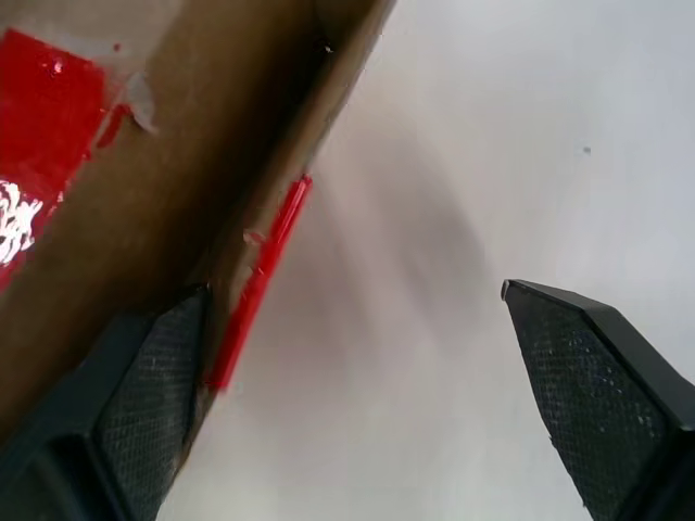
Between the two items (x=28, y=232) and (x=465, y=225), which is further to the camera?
(x=465, y=225)

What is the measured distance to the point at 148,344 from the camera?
6.8 centimetres

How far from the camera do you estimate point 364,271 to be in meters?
0.14

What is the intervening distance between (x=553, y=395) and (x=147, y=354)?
74 mm

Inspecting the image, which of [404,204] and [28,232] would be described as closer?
[28,232]

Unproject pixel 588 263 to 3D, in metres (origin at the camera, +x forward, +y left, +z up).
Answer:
(0.132, -0.078, -0.001)

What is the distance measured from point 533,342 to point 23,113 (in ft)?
0.33

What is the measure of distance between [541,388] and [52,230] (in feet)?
0.31

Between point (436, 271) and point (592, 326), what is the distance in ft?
0.23

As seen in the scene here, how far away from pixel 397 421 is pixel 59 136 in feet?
0.37

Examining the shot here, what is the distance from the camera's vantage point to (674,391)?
60 mm

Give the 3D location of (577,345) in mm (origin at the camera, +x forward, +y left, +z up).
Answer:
(74, -42, -15)

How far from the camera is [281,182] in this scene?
85mm

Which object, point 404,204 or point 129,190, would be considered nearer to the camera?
point 129,190

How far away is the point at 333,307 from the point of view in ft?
0.47

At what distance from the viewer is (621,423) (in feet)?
0.21

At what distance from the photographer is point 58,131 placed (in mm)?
66

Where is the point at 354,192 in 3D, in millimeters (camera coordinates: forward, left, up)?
(148, -6, 23)

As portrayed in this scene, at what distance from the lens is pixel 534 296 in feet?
0.29

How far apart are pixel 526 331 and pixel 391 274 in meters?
0.06

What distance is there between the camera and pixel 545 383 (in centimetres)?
8.5
